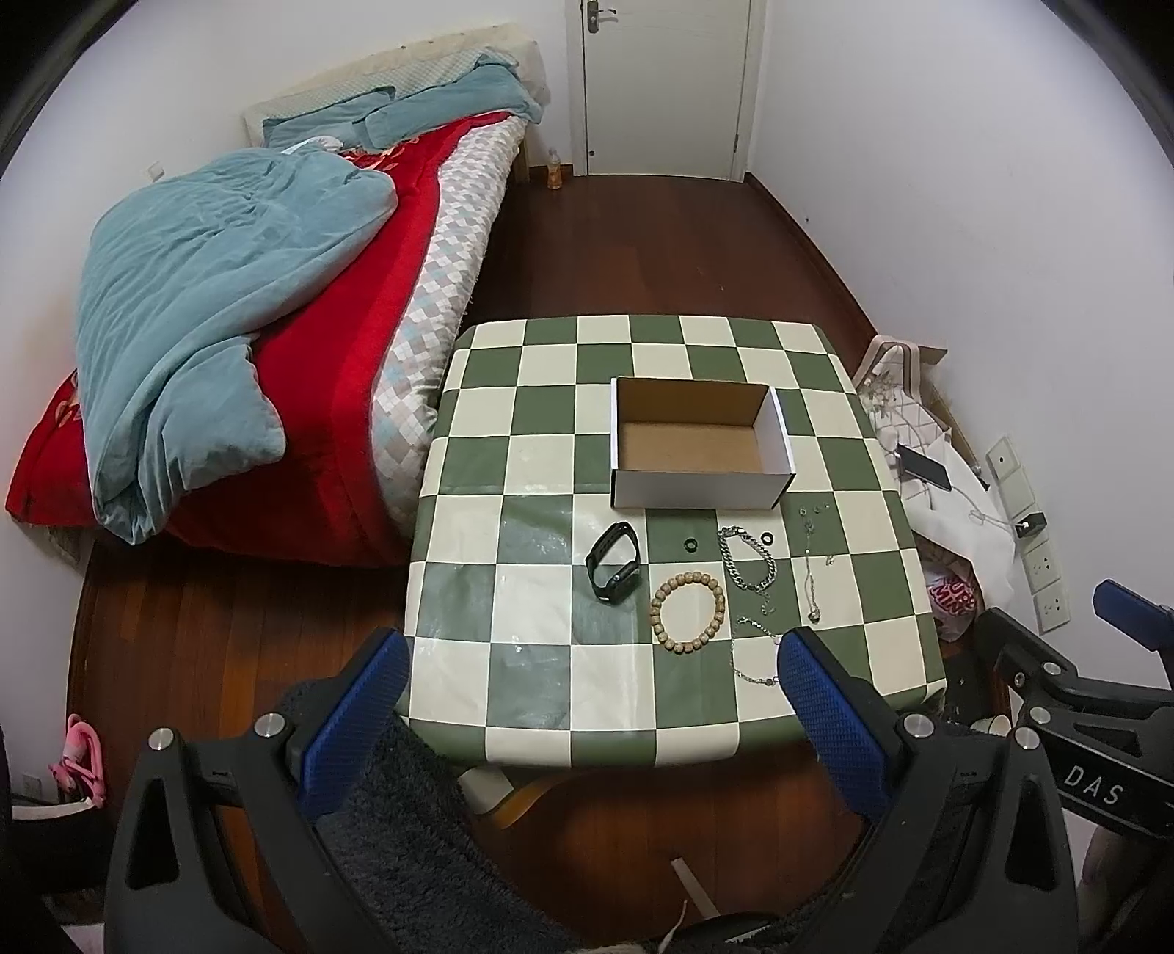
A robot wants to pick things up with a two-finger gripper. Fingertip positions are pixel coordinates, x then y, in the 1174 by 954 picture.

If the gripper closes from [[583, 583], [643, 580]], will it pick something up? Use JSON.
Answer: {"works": true}

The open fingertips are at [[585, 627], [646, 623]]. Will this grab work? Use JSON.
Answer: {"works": false, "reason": "misses"}

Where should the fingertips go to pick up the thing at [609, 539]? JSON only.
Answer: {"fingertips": [[588, 539], [641, 586]]}

